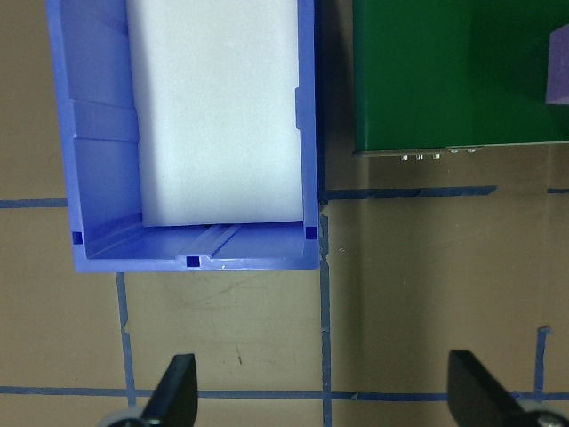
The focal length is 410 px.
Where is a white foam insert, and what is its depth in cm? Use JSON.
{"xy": [216, 61], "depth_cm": 41.0}
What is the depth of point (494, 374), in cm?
46.8
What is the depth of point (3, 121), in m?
0.47
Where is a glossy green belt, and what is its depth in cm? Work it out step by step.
Pixel: (451, 71)
Opposite edges: (355, 76), (546, 76)
Size in the image = 546 - 355 = 191 px
Physical size ≈ 16.2 cm
Distance = focal length × physical size / size in the image = 410 × 16.2 / 191 = 34.8 cm
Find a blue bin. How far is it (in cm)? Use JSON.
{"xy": [111, 240], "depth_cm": 37.5}
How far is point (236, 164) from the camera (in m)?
0.42
